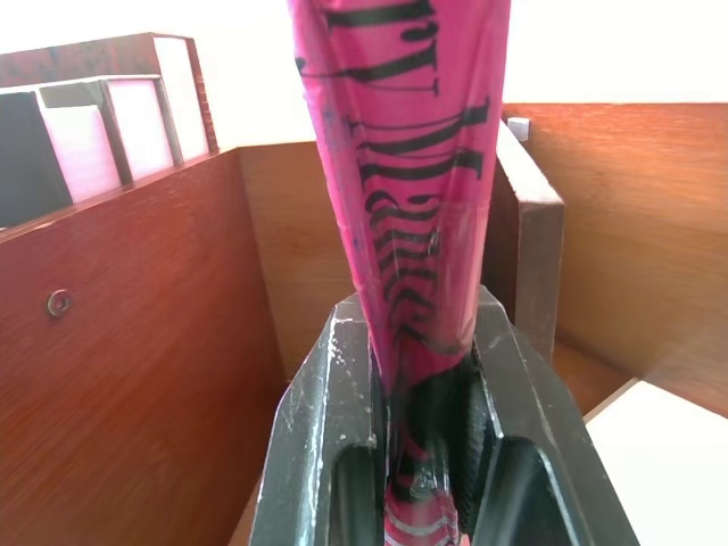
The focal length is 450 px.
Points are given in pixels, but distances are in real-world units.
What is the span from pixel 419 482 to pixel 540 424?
2.4 cm

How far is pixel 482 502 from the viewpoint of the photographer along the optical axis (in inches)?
2.40

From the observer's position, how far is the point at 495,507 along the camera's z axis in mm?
61

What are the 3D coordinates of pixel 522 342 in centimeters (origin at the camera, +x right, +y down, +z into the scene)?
(2.5, 1.1, 6.9)

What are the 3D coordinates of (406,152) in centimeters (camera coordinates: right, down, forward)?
(0.5, -1.5, 5.5)

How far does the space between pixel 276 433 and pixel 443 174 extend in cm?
4.0

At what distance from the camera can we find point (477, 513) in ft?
0.208

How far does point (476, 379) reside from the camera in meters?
0.064

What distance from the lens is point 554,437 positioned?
57 millimetres

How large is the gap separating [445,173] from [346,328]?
0.030 metres

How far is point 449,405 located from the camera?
0.066 meters

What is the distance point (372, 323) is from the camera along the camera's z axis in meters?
0.062

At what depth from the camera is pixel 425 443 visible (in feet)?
0.224

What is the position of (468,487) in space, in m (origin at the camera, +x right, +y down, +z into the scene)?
(0.015, 0.031, 0.065)

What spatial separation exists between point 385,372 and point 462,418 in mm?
14

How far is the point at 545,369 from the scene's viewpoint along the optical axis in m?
0.065
